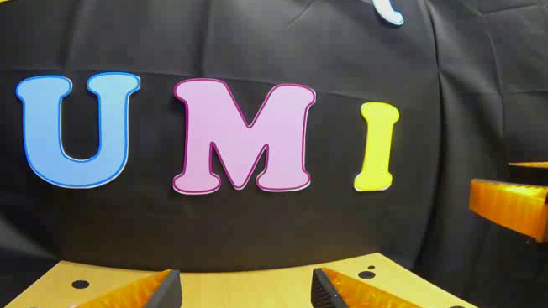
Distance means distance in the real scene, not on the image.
Checking: how far is point (293, 182) from point (49, 85)? about 732 mm
How far do you reckon point (173, 36) is from point (316, 8)? about 435 mm
Find the distance between point (173, 36) and the camera. about 594 mm
From where this photo was taken, how far away is point (316, 8)? about 703 mm
